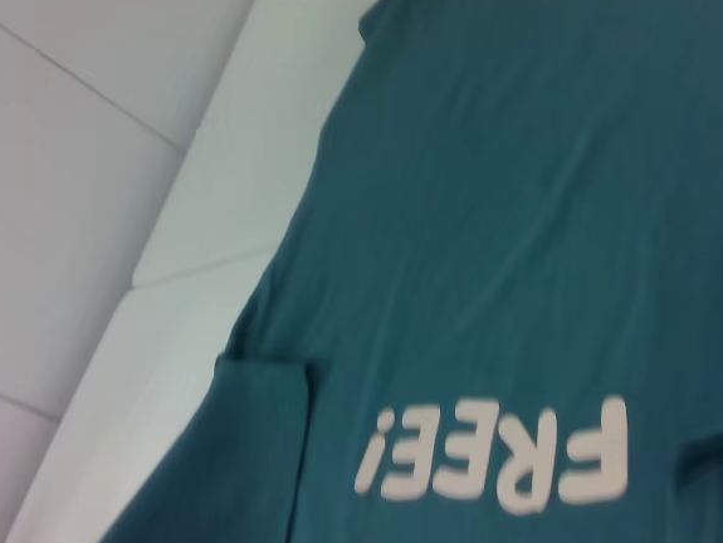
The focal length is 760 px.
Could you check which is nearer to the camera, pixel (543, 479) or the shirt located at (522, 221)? Pixel (543, 479) is closest.
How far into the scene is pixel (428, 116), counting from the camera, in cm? That's 60.1 cm.
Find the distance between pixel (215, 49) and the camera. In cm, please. The camera is 106.9 cm from pixel (215, 49).
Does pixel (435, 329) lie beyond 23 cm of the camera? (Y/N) Y
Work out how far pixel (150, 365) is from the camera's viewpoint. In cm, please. Pixel (150, 365) sits about 75.6 cm away.
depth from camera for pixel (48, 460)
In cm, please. Depth: 83.3 cm.
